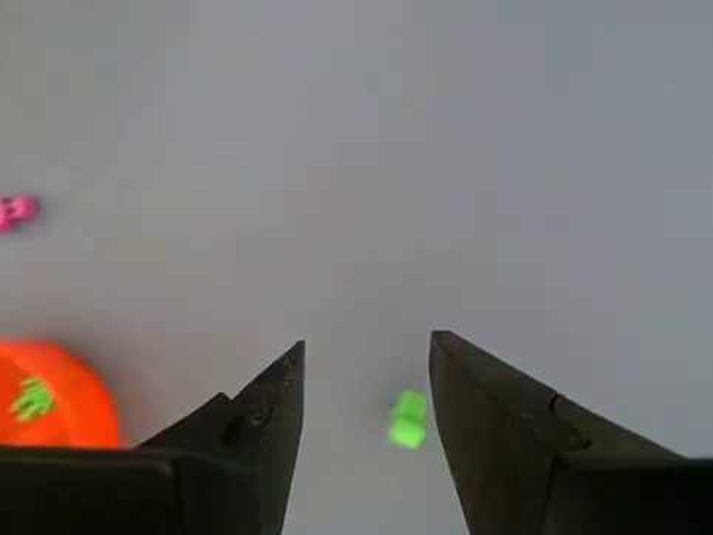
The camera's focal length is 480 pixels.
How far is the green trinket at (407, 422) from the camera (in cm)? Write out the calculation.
Real size ≈ 2.5 cm
Opposite edges: (407, 390), (407, 448)
Size in the image = 448 − 390 = 58 px
Depth = focal length × real size / size in the image = 480 × 2.5 / 58 = 20.7 cm
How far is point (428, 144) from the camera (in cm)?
21.3
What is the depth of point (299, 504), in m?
0.229
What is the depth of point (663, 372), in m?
0.207
